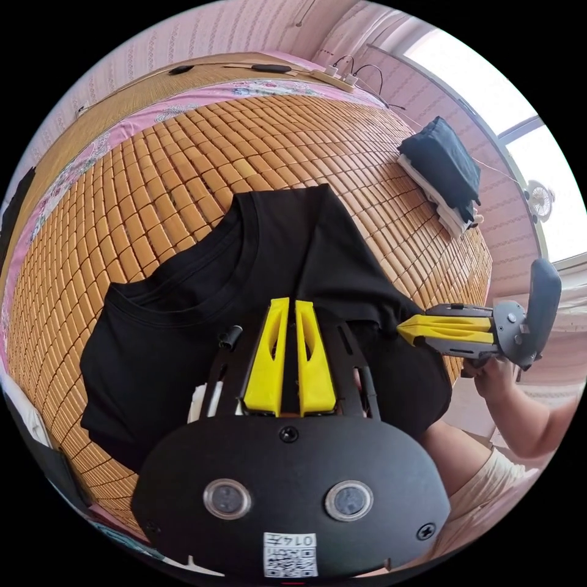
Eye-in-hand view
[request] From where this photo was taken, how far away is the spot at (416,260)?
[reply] About 10.0 inches.
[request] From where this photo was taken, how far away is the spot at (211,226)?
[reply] About 6.6 inches.
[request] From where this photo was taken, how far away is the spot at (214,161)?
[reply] About 6.9 inches.
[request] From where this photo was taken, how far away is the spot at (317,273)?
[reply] About 7.6 inches.
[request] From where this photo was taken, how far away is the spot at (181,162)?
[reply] About 6.4 inches.
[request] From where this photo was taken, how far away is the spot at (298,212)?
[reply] About 7.7 inches.
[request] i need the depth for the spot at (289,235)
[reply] About 7.4 inches.
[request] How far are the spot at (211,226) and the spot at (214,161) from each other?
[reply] About 4.4 inches.
